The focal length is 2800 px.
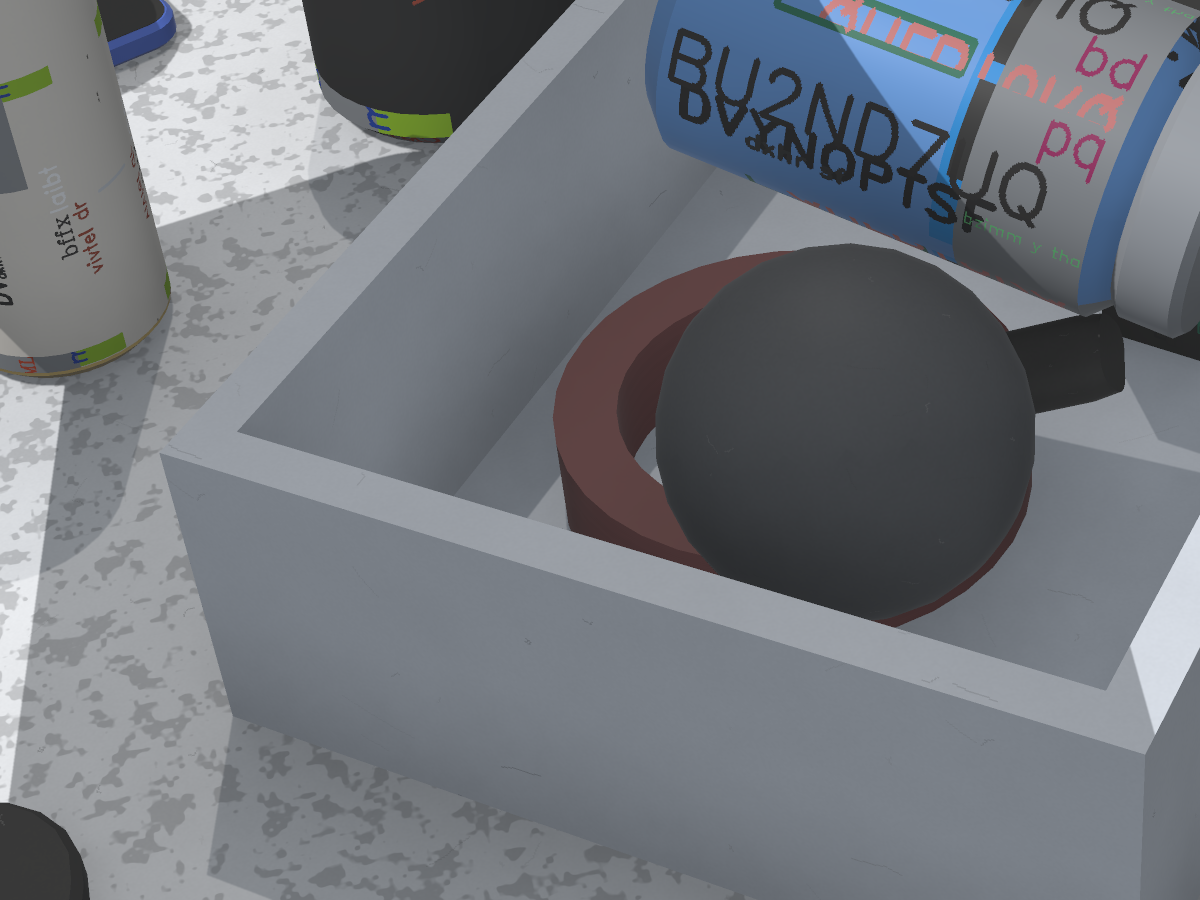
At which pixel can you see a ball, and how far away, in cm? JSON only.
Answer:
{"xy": [846, 430], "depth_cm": 50.7}

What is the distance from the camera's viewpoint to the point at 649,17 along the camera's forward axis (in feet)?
2.17

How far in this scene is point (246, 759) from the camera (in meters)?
0.58

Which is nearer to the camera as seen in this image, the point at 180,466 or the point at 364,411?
the point at 180,466

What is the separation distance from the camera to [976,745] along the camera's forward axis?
48.0 centimetres

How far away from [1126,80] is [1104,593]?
0.11m

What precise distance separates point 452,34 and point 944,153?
0.658ft

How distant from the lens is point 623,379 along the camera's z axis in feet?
2.03

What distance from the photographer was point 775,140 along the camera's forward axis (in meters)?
0.57

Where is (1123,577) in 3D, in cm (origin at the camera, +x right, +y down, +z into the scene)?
(11.1, 2.7, 59.2)

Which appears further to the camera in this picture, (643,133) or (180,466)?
(643,133)

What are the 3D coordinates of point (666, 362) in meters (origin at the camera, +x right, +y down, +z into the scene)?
(0.015, -0.020, 0.637)

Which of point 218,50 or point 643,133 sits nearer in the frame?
point 643,133

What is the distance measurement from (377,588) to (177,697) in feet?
0.27

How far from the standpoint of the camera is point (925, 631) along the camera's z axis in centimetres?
58.6

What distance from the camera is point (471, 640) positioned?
1.747 feet

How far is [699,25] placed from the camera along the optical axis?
0.56 metres

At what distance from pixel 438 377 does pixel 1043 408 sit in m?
0.13
